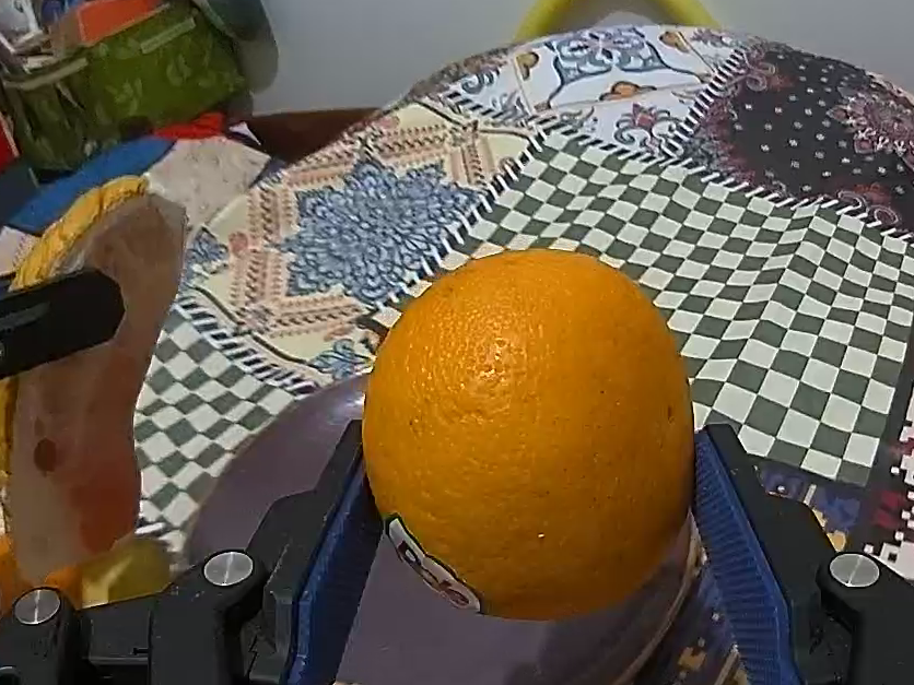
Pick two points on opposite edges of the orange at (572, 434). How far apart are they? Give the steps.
Actual size ≈ 5.0 cm
Endpoints: (363, 434), (692, 434)
Size in pixels = 692 − 363 = 329 px
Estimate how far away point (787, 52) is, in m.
0.517
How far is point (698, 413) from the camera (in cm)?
27.2
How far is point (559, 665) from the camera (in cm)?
17.3
